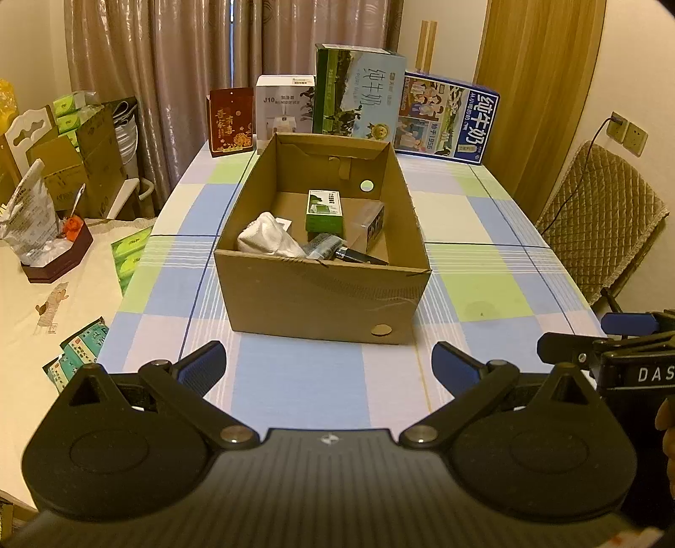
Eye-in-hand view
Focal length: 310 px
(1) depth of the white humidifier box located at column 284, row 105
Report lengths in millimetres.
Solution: 647 millimetres.
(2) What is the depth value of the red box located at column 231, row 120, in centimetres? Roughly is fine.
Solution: 66 centimetres.
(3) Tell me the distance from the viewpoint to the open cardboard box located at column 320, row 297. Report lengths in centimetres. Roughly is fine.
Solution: 32 centimetres.
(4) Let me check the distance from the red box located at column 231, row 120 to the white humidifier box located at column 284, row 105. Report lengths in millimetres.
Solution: 130 millimetres.
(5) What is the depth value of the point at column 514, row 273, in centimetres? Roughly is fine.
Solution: 50 centimetres.
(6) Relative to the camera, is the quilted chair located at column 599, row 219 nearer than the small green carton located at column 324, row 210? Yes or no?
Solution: No.
